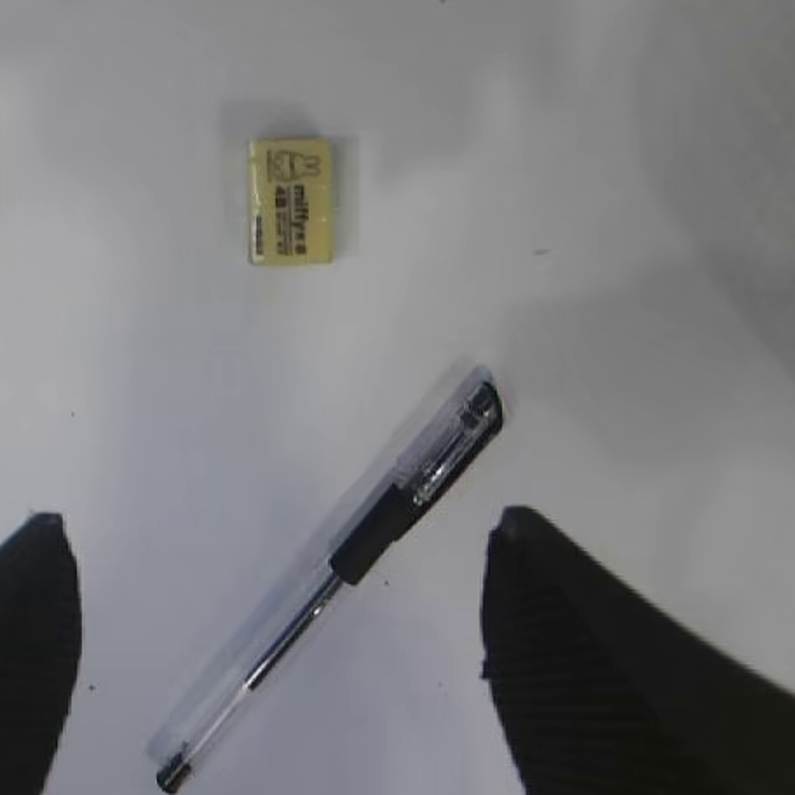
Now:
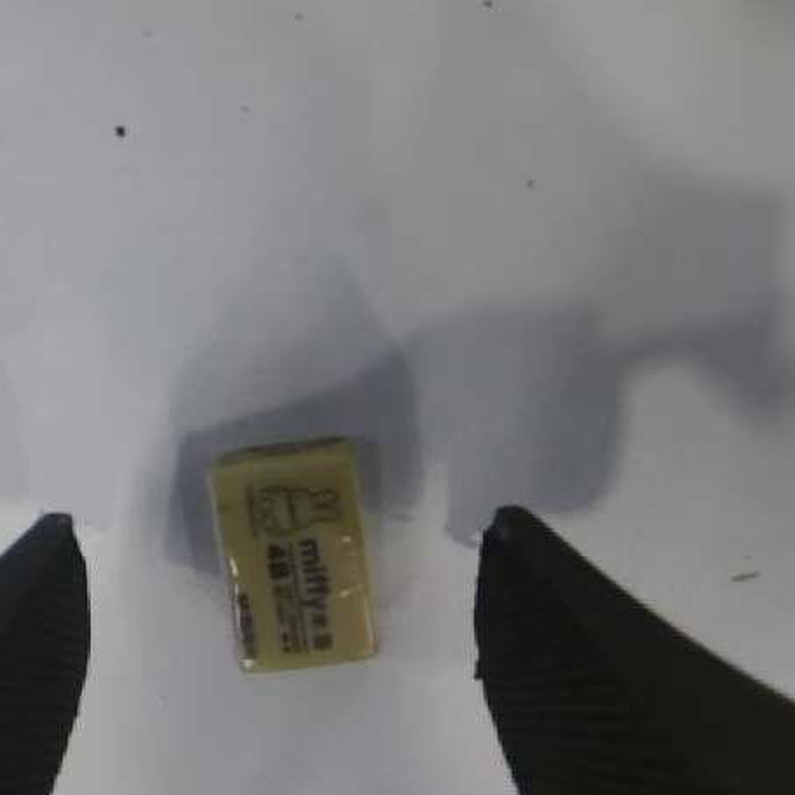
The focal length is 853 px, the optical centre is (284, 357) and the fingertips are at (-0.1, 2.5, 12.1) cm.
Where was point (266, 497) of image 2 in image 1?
[278, 156]
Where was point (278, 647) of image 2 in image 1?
[275, 250]
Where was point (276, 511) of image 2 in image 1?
[283, 166]
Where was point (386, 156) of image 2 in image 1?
out of view
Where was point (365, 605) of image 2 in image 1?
[327, 230]
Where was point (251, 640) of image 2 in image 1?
[261, 245]
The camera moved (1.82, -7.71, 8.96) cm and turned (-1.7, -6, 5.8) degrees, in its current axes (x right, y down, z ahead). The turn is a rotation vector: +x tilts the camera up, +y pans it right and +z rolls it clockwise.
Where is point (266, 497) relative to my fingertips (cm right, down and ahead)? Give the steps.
In image 1: (278, 156)
Lens distortion: small
With the camera's turn undone = (278, 156) rotated by (1.7, 6, -5.8) degrees = (346, 125)
Shift in y = 125 - 497 = -372 px
Pixels from centre = 125 - 357 = -232 px
Depth = (focal length × move down - pixels from centre × move ahead) / shift = (853 × (-7.71) - (-232) × 8.96) / (-372) = (-6576.63 - (-2078.72)) / (-372) = -4497.91 / (-372) = 12.1 cm
Right of the camera = (x - centre x) × depth / focal length = (266 - 284) × 12.1 / 853 = -0.3 cm
Down from the camera = (y - centre y) × depth / focal length = (497 - 357) × 12.1 / 853 = 2.0 cm
Offset = (right, down, depth) - fingertips = (-0.3, 2.0, 12.1) - (-0.1, 2.5, 12.1) = (-0.2, -0.5, 0.0) cm
Between the fingers? yes
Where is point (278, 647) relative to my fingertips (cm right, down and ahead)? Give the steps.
In image 1: (275, 250)
Lens distortion: small
With the camera's turn undone = (275, 250) rotated by (1.7, 6, -5.8) degrees = (352, 221)
Shift in y = 221 - 647 = -426 px
Pixels from centre = 221 - 357 = -136 px
Depth = (focal length × move down - pixels from centre × move ahead) / shift = (853 × (-7.71) - (-136) × 8.96) / (-426) = (-6576.63 - (-1218.56)) / (-426) = -5358.07 / (-426) = 12.6 cm
Right of the camera = (x - centre x) × depth / focal length = (278 - 284) × 12.6 / 853 = -0.1 cm
Down from the camera = (y - centre y) × depth / focal length = (647 - 357) × 12.6 / 853 = 4.3 cm
Offset = (right, down, depth) - fingertips = (-0.1, 4.3, 12.6) - (-0.1, 2.5, 12.1) = (0.0, 1.8, 0.5) cm
Between the fingers? maybe
